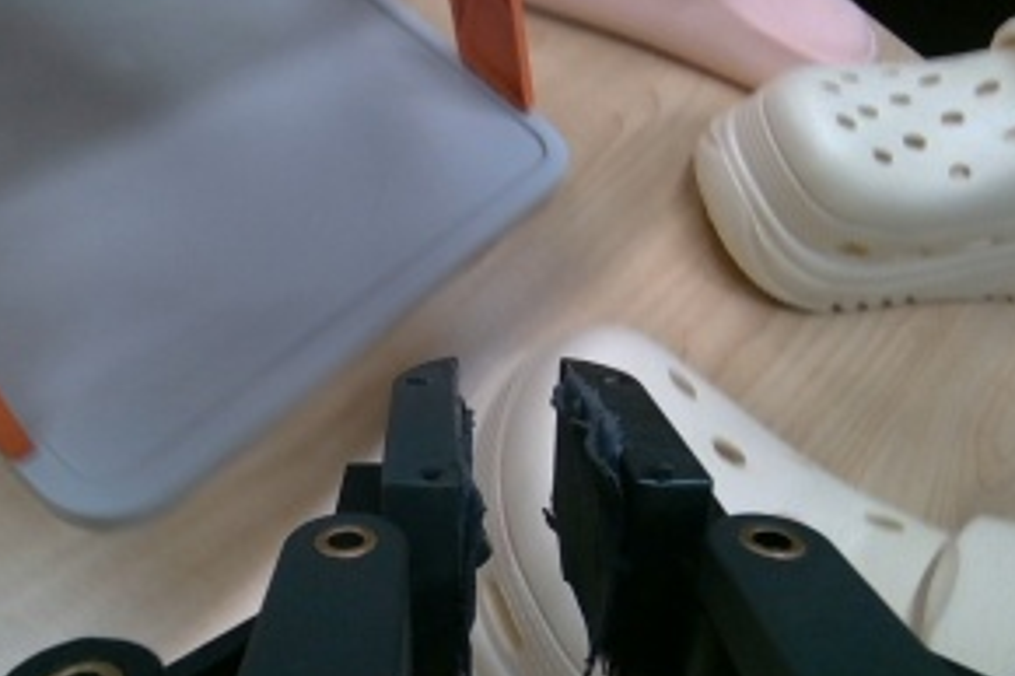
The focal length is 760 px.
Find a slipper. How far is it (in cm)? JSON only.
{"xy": [950, 176], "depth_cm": 29.1}
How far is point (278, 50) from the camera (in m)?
0.30
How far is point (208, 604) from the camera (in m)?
0.21
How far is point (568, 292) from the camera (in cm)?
29.7
